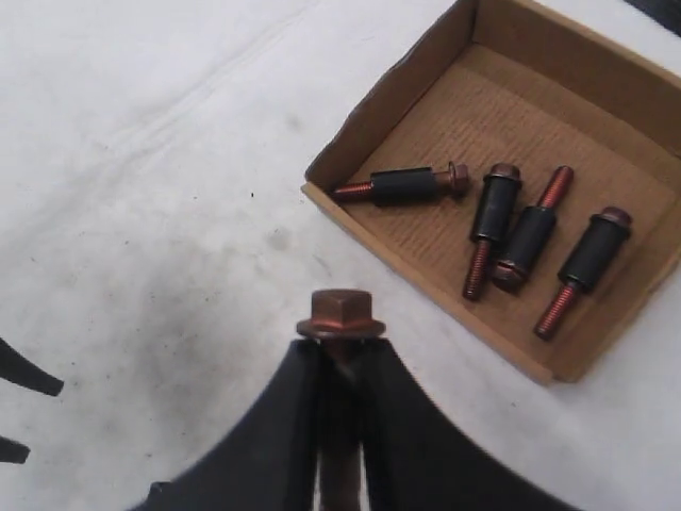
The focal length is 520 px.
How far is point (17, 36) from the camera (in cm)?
37.7
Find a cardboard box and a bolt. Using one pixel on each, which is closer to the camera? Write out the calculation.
Cardboard box: pixel (504, 82), depth ~ 30.5 cm
Bolt: pixel (410, 185), depth ~ 27.5 cm
Comparison: 27.5 < 30.5
Closer to the camera: bolt
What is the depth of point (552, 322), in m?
0.252
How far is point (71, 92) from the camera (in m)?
0.355
